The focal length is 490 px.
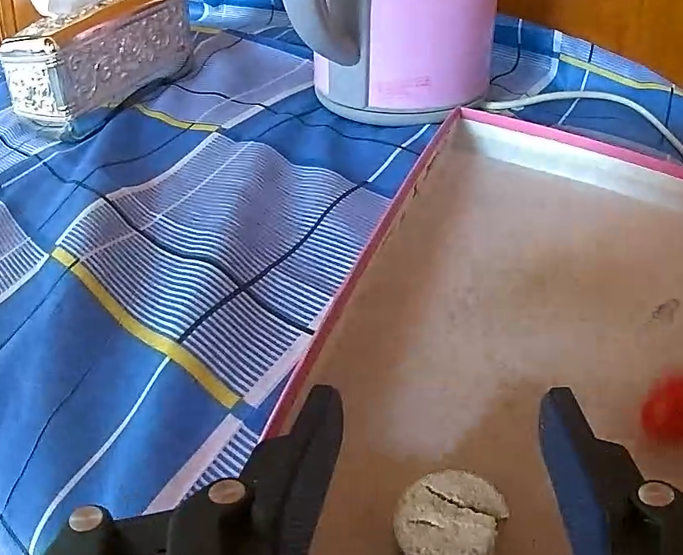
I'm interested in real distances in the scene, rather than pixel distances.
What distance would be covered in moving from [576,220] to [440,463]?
17.4 cm

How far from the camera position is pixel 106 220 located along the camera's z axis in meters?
0.27

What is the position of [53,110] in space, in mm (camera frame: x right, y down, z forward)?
(-257, -137, 356)

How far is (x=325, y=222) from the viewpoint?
263 millimetres

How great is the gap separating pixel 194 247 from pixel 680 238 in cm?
28.2

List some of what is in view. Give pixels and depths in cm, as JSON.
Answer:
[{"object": "pink-rimmed tray", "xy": [603, 270], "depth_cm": 23.0}, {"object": "silver tissue box", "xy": [95, 58], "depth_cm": 35.1}]

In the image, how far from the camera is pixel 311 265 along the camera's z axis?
0.787ft

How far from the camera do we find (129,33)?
37.1cm

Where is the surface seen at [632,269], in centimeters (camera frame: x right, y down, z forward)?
(15.4, -0.4, 23.0)

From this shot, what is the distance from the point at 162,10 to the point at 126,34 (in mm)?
50

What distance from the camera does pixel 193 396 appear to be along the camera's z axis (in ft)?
0.59

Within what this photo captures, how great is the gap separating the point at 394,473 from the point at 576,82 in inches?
16.81

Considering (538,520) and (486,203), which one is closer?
(538,520)

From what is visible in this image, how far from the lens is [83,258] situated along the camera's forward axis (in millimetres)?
241

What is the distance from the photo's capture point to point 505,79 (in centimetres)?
41.8

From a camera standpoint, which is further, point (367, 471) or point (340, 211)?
point (340, 211)

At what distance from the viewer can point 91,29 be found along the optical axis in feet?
1.10

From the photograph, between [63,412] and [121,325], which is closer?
[63,412]
